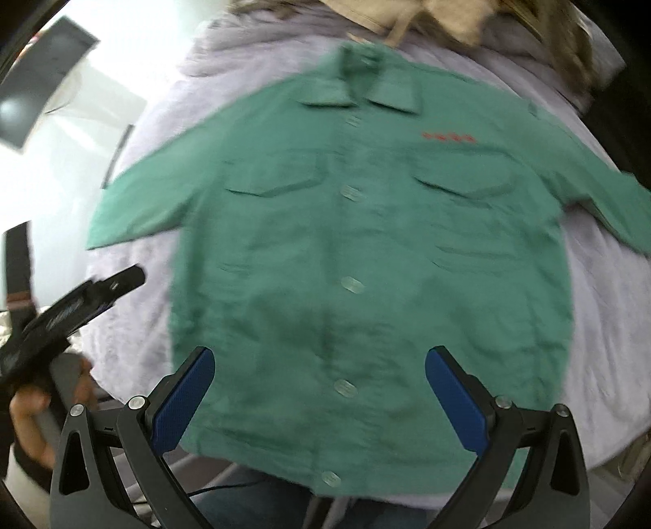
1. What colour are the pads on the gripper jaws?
The pads are dark blue.
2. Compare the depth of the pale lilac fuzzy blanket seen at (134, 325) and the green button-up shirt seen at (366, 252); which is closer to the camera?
Pretty sure it's the green button-up shirt.
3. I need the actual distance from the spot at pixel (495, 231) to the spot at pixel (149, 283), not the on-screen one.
roughly 19.7 inches
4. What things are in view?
A shirt, a fuzzy blanket, gripper jaws, a hand, a black handheld device, tan fabric
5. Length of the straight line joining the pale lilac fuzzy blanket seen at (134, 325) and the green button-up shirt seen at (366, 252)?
Around 15.5 inches, point to point.
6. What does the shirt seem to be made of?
It seems to be made of woven fabric.
